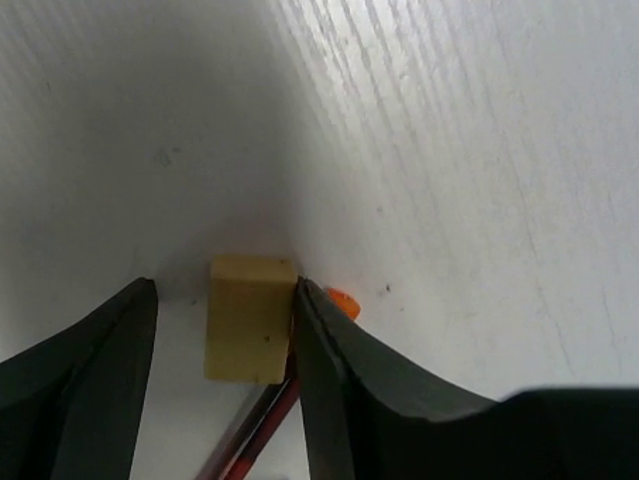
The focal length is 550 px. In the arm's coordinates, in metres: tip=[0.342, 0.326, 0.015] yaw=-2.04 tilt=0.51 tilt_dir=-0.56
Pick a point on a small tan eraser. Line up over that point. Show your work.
Small tan eraser: at (248, 318)
Going straight down, the gripper lands at: (224, 290)
Gap right in the picture ≈ 0.006 m
Gap up in the picture ≈ -0.004 m
Picture right, in the arm's axes = (cos(yaw), sin(yaw)) = (cos(-2.04), sin(-2.04)) = (-0.452, -0.892)
Picture up, in the arm's axes = (-sin(yaw), cos(yaw)) = (0.892, -0.452)
Move = gap right × picture right + gap up × picture up = 0.006 × (-0.452, -0.892) + (-0.004) × (0.892, -0.452) = (-0.006, -0.004) m
Target = tip + move = (0.342, 0.326) + (-0.006, -0.004) = (0.336, 0.322) m
Distance to move = √((-0.006)² + (-0.004)²) = 0.007 m
Lined up before the move (within 0.02 m)? 0.007 < 0.02, so yes
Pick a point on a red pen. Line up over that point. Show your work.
Red pen: at (233, 468)
Going straight down, the gripper lands at: (224, 290)
Gap right in the picture ≈ 0.003 m
Gap up in the picture ≈ -0.063 m
Picture right, in the arm's axes = (cos(yaw), sin(yaw)) = (cos(-2.04), sin(-2.04)) = (-0.452, -0.892)
Picture up, in the arm's axes = (-sin(yaw), cos(yaw)) = (0.892, -0.452)
Move = gap right × picture right + gap up × picture up = 0.003 × (-0.452, -0.892) + (-0.063) × (0.892, -0.452) = (-0.058, 0.026) m
Target = tip + move = (0.342, 0.326) + (-0.058, 0.026) = (0.284, 0.352) m
Distance to move = √((-0.058)² + 0.026²) = 0.064 m
Lined up before the move (within 0.02 m)? 0.064 ≥ 0.02, so no
